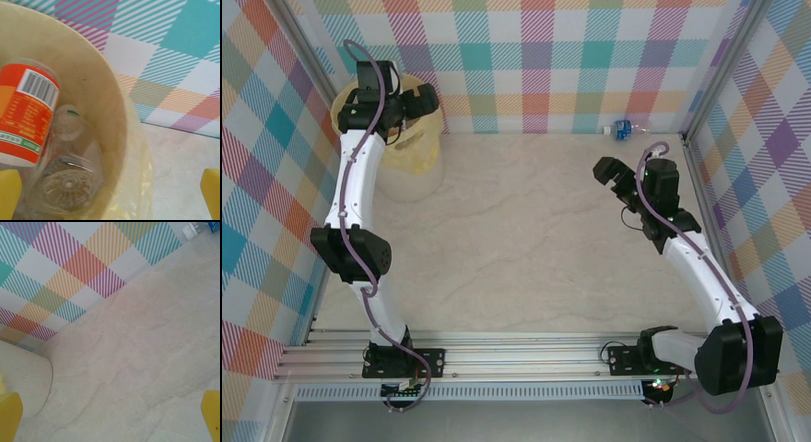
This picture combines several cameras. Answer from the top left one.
The gripper is lined up with the bin at (98, 87) once it moves 1.3 centimeters to the left and 0.4 centimeters up.
In camera coordinates, the bin at (98, 87) has a depth of 21.1 centimeters.
